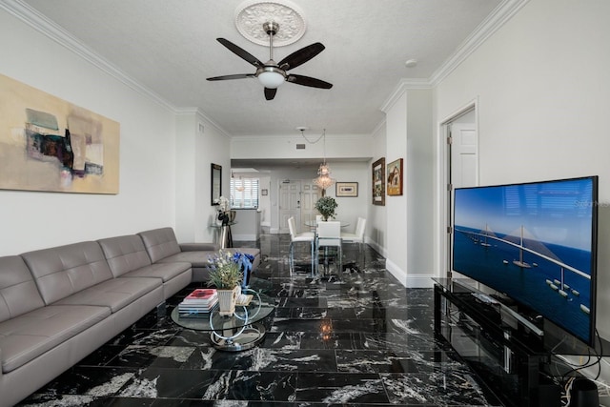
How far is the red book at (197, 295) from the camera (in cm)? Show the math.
Opposite edges: (183, 299), (216, 299)
Physical span ≈ 27.1 cm
Apparent span = 216 - 183 = 33 px
Focal length ≈ 270 px
Distance = focal length * physical span / apparent span = 270 * 27.1 / 33 = 221.7 cm
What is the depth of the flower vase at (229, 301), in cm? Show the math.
Opposite edges: (229, 289), (229, 316)
Physical span ≈ 21.0 cm
Apparent span = 316 - 289 = 27 px
Distance = focal length * physical span / apparent span = 270 * 21.0 / 27 = 210.0 cm
